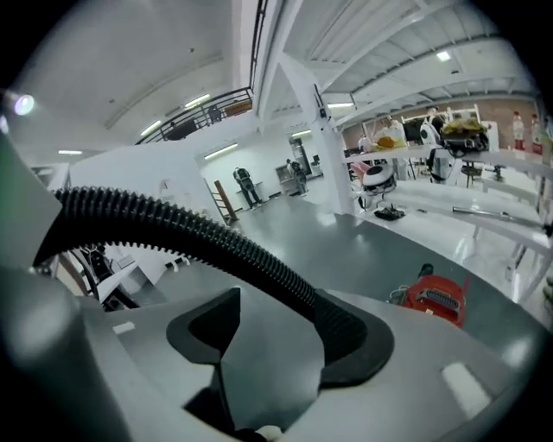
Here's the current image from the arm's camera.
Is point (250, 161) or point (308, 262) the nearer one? point (308, 262)
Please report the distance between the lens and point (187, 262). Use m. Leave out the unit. 2.03
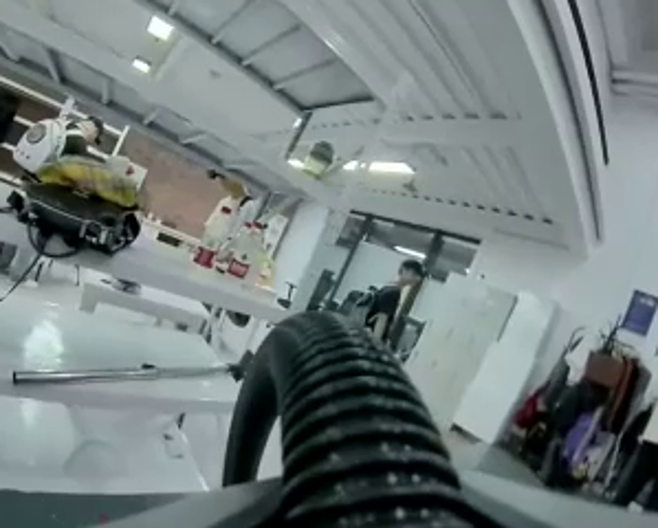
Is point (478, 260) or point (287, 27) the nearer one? point (287, 27)
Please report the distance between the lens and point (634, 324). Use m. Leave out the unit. 2.60
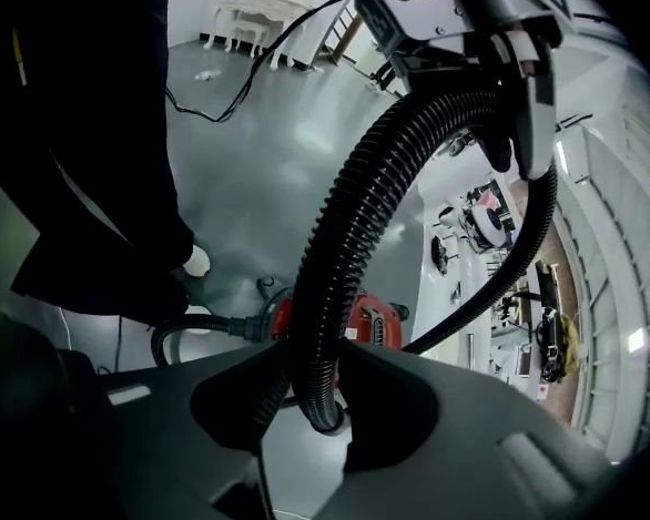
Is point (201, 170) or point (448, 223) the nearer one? point (201, 170)
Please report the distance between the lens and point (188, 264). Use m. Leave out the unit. 0.49
